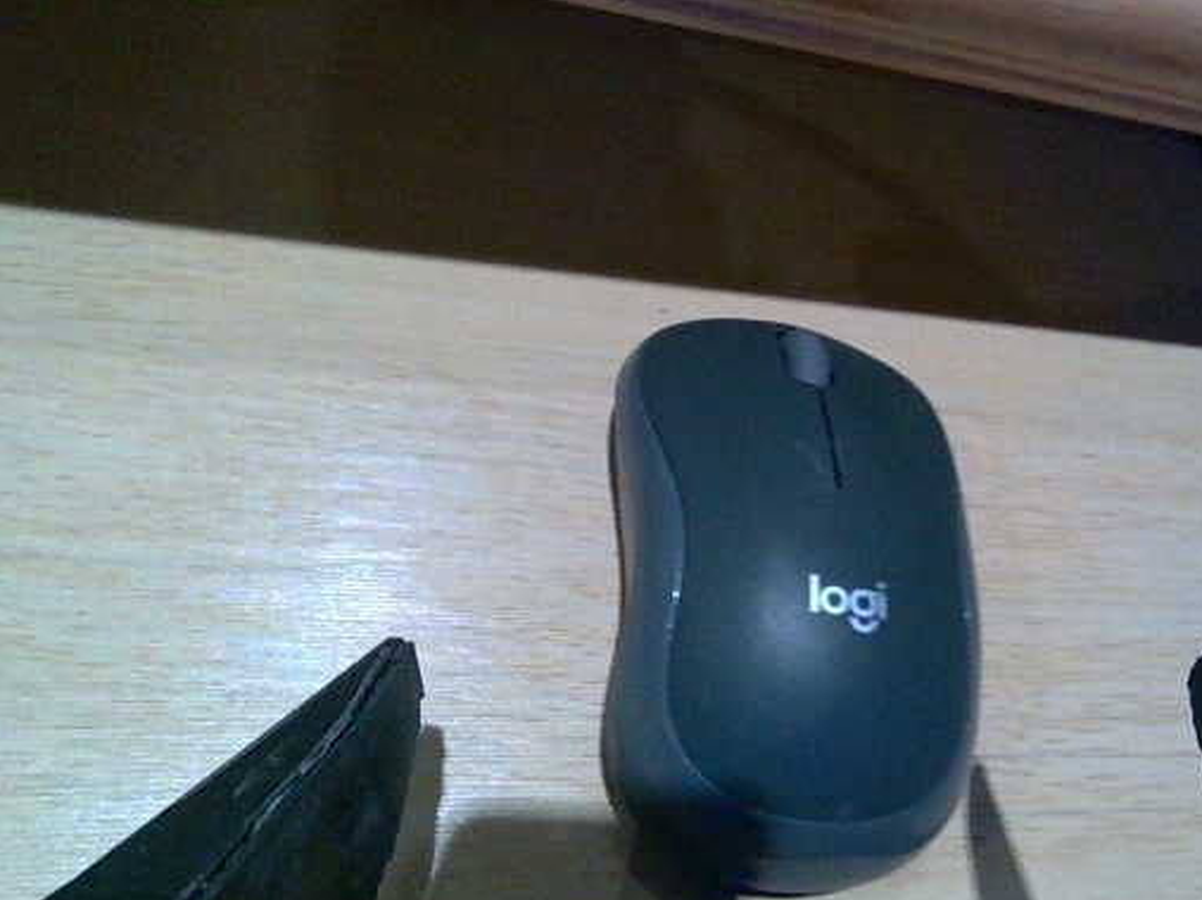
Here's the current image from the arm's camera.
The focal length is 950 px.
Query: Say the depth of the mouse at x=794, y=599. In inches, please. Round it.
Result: 5 inches
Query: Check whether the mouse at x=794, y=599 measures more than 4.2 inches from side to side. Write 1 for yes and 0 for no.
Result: 0
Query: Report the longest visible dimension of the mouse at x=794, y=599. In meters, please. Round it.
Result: 0.08 meters
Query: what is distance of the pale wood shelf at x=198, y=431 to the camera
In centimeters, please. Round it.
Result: 14 centimeters
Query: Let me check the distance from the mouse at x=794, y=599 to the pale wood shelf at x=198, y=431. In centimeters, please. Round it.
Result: 9 centimeters
